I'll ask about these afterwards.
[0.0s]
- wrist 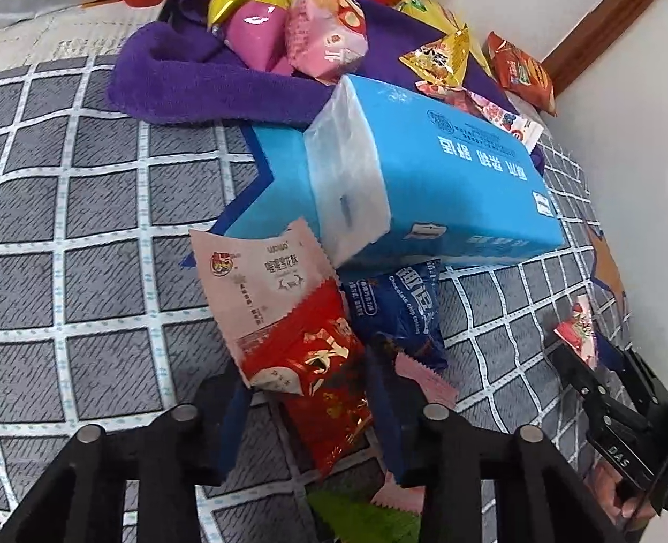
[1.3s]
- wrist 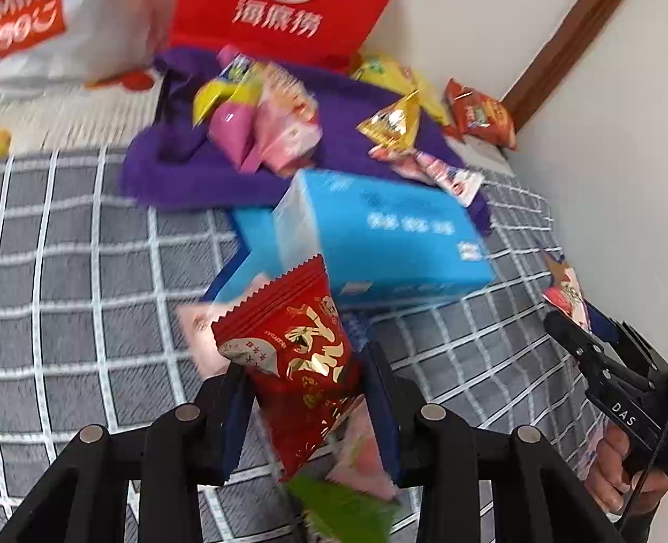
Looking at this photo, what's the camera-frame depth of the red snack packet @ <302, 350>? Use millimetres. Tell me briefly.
About 99 millimetres from the camera.
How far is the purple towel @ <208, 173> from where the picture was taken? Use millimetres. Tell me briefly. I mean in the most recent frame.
Its depth is about 197 millimetres.
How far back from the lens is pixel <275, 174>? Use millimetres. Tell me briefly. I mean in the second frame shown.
Maybe 222 millimetres.
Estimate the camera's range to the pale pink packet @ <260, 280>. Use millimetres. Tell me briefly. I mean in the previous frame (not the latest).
Its depth is about 116 millimetres.
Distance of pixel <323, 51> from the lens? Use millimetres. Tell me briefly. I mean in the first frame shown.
Around 161 millimetres.
